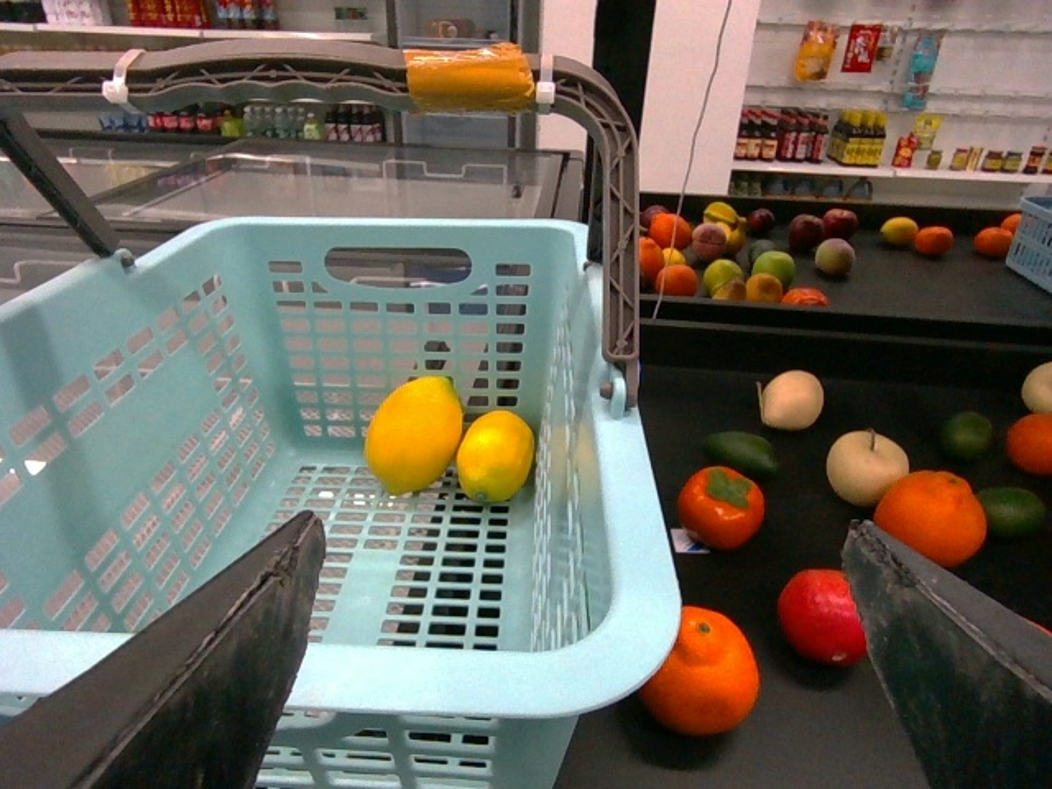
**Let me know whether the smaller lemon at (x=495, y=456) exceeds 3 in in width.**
Nope.

